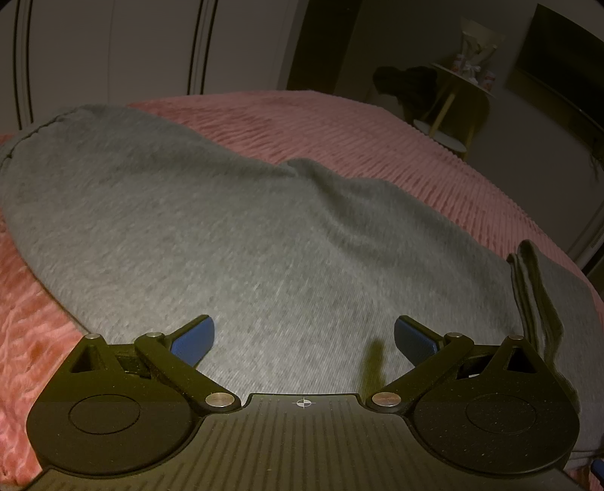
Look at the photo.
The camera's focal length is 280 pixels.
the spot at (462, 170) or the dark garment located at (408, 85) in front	the spot at (462, 170)
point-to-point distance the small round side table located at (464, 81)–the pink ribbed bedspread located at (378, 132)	54.2 in
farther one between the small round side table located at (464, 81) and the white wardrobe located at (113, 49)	the small round side table
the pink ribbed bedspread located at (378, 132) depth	19.3 in
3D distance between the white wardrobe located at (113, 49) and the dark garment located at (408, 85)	67.5 in
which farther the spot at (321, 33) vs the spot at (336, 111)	the spot at (321, 33)
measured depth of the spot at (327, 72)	95.7 in
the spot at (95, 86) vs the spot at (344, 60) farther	the spot at (344, 60)
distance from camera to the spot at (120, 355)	3.0 in
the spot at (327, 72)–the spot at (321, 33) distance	17.4 in
